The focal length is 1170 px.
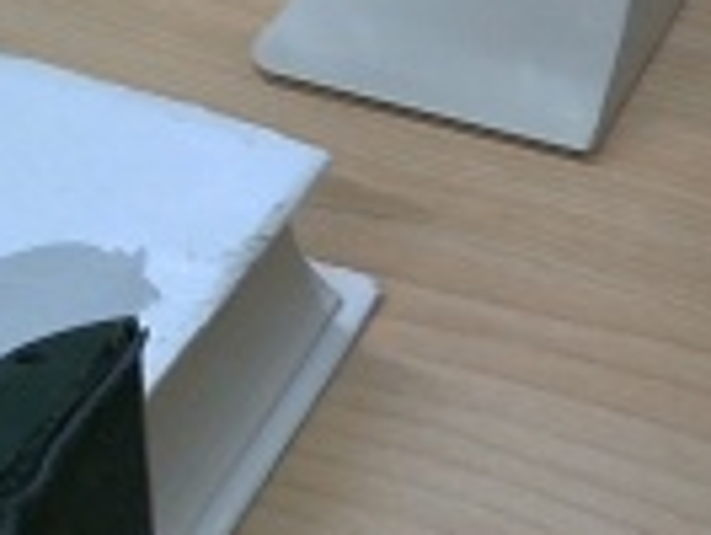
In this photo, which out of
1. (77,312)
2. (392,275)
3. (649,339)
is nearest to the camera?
(77,312)

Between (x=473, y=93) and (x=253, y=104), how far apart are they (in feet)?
0.157

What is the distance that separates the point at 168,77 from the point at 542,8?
0.276 ft

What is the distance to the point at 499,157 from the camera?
228 mm

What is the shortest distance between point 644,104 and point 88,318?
12.2 centimetres

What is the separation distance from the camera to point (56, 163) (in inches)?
7.34

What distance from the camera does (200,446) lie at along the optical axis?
0.186 meters

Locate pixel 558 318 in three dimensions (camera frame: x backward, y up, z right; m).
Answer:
(-0.201, -0.009, 0.036)

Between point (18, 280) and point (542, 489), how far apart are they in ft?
0.278

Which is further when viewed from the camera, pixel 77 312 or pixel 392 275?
pixel 392 275

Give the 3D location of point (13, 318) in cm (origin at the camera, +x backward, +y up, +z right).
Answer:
(-16.7, -0.7, -4.8)

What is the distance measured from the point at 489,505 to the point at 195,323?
55 mm

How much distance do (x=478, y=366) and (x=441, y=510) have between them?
2.8 cm

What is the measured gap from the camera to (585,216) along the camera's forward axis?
0.701ft

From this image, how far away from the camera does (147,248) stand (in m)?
0.171

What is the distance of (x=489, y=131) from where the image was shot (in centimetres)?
23.3

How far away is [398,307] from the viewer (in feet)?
0.685

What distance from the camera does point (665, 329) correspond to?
7.66 inches

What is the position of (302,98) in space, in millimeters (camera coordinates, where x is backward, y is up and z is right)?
(-251, 36, -11)

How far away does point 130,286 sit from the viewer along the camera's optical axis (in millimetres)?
167

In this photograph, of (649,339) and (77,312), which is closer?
(77,312)

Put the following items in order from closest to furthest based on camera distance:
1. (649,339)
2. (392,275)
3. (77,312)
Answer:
(77,312) → (649,339) → (392,275)
